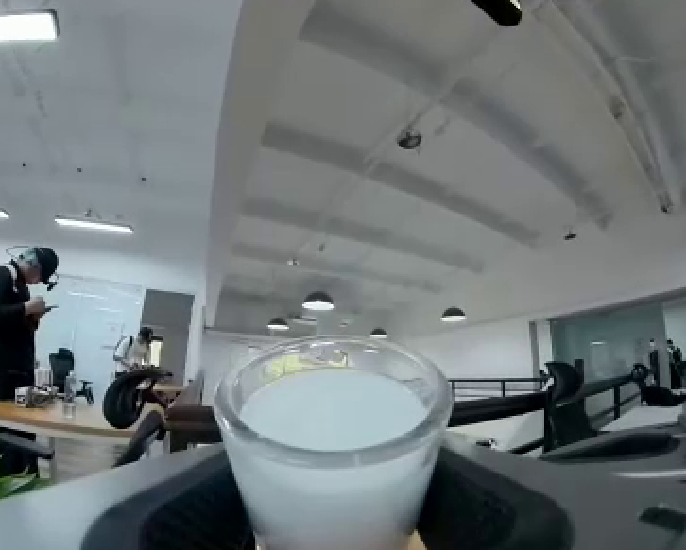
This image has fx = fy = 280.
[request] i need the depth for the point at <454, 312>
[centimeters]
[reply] 562.8 cm
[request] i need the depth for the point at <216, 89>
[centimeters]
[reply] 257.0 cm
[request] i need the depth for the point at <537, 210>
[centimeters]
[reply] 450.4 cm
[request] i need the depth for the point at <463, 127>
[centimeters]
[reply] 306.9 cm
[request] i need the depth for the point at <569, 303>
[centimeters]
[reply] 498.3 cm
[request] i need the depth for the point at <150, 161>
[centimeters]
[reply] 343.5 cm
